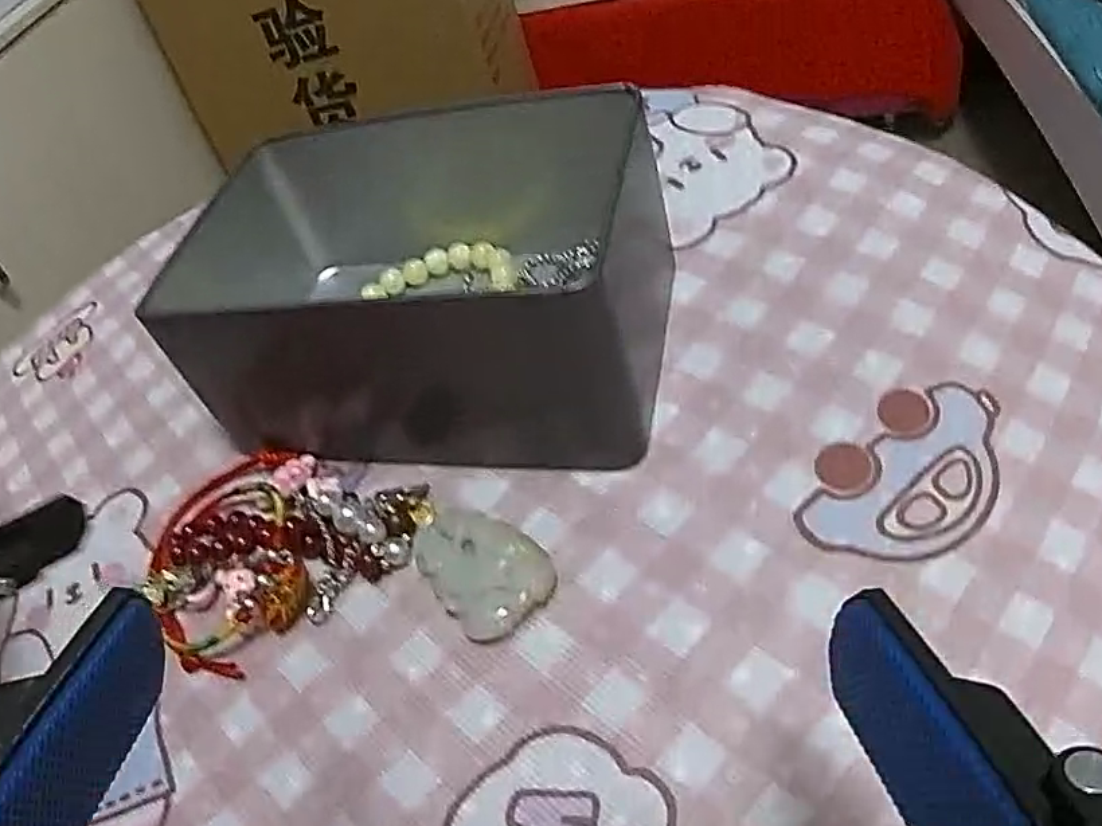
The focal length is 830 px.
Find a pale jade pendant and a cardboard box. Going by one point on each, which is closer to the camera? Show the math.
Pale jade pendant: pixel (487, 582), depth ≈ 21.2 cm
Cardboard box: pixel (336, 2), depth ≈ 100.0 cm
Compare the depths: 21.2 < 100.0
Closer to the camera: pale jade pendant
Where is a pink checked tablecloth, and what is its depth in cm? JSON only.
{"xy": [766, 566], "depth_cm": 19.4}
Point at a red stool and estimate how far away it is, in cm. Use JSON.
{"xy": [739, 28], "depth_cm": 127.6}
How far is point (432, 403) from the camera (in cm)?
22.4
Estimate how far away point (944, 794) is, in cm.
7.2
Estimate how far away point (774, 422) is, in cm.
22.3
